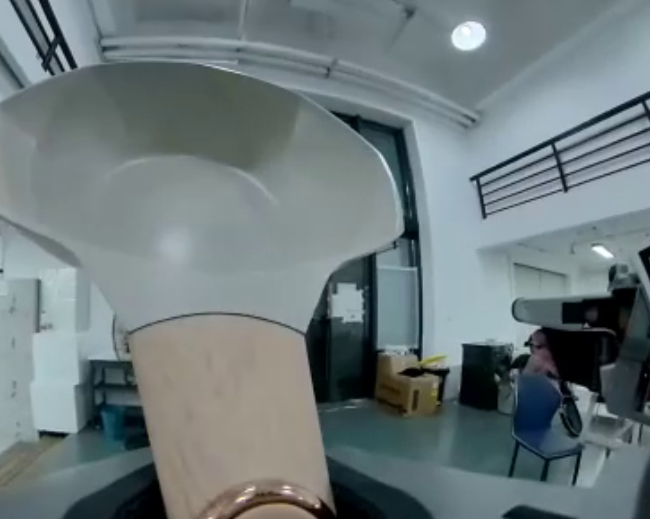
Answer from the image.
- pixel (369,70) depth estimate: 445 centimetres
- viewer distance to pixel (81,383): 179 centimetres
- further back: pixel (380,382) or pixel (8,272): Pixel (380,382)
- point-to-point distance pixel (478,335)–pixel (81,383): 617 centimetres
- straight-line distance pixel (8,272) to pixel (418,85): 723 centimetres
- pixel (478,335) distance from lens: 494 centimetres
- pixel (369,70) to pixel (384,258) dist: 319 centimetres
